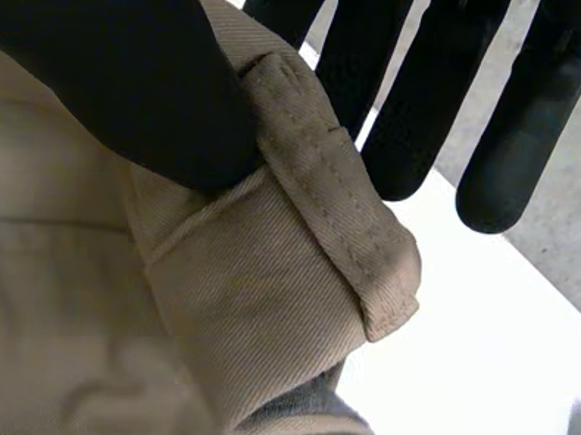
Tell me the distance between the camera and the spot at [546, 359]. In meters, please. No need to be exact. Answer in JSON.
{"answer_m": 0.43}
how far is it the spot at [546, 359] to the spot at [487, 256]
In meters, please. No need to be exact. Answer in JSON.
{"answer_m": 0.11}
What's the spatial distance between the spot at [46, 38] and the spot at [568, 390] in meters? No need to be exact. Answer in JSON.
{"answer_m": 0.44}
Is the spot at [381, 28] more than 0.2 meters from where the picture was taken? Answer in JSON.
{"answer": false}
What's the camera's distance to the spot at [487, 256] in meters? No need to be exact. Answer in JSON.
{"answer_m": 0.51}
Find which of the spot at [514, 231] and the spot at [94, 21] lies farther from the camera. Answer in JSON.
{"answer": "spot at [514, 231]"}
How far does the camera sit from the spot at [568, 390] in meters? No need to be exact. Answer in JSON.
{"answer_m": 0.41}
